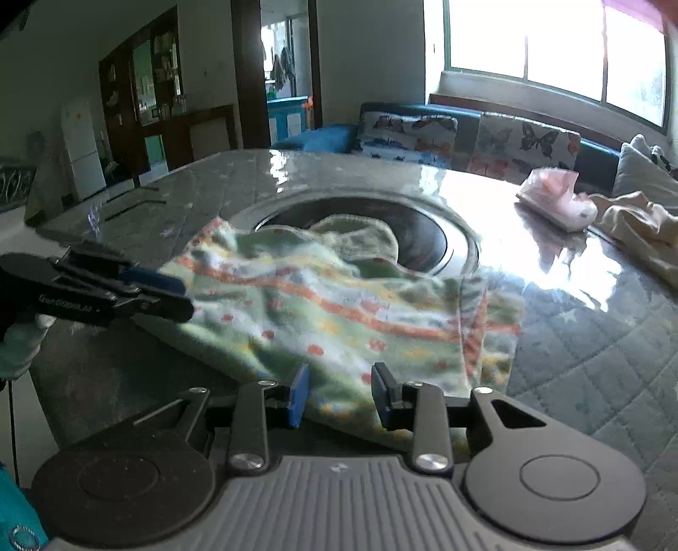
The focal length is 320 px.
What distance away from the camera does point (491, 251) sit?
0.32 m

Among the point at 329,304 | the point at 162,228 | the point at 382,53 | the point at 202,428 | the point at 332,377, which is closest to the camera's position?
the point at 202,428

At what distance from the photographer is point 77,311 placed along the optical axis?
0.13 m

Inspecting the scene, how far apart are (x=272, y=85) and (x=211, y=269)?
4119 mm

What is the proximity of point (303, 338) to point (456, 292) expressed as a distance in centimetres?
12.3

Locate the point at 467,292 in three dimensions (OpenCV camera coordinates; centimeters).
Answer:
(9.9, 0.0, 23.0)

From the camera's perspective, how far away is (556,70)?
1.59 m

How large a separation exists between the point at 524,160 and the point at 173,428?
1.88 m

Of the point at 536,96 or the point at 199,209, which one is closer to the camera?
the point at 199,209

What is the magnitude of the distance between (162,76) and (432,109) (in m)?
3.14

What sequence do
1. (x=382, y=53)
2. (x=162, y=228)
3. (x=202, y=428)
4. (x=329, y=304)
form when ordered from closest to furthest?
(x=202, y=428) < (x=329, y=304) < (x=162, y=228) < (x=382, y=53)

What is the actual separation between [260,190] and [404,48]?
186.9 cm

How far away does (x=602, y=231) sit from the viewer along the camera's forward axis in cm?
36.4

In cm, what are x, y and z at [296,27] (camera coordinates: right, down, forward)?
(-57.5, -358.4, 310.2)

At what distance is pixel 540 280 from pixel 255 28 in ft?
10.12

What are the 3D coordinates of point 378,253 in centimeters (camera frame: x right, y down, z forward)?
(3.7, -3.7, 29.4)

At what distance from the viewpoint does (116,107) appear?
3.08 m

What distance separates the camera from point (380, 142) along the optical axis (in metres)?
1.74

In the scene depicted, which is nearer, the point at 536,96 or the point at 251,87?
the point at 536,96

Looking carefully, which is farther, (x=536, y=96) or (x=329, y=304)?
(x=536, y=96)

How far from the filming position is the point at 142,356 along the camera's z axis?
212 millimetres

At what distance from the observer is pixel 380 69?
1.73m

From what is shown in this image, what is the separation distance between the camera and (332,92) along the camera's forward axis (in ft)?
6.49
